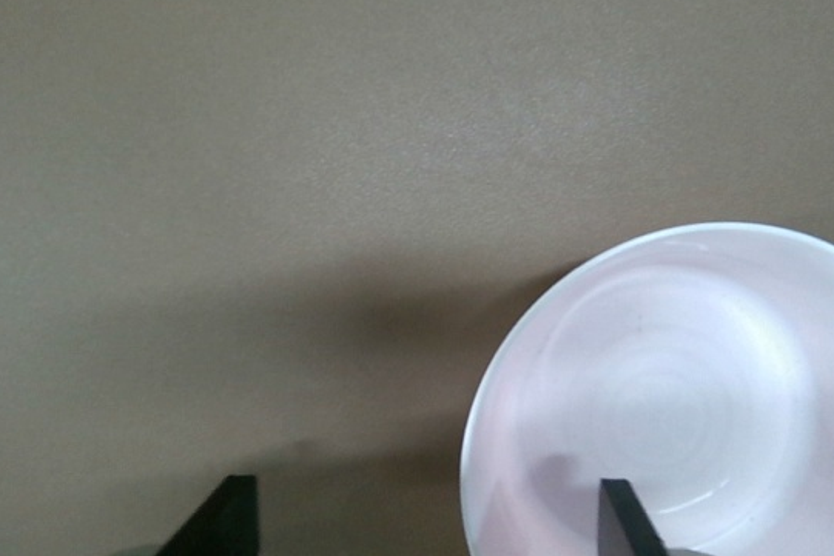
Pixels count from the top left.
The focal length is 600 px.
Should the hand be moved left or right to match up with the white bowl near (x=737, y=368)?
Right for the white bowl near (x=737, y=368).
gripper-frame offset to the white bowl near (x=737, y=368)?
It's 8.9 cm right, 3.2 cm up and 1.2 cm forward.
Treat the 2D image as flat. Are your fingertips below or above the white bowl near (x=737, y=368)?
The fingertips appear below the white bowl near (x=737, y=368) in the 2D image.
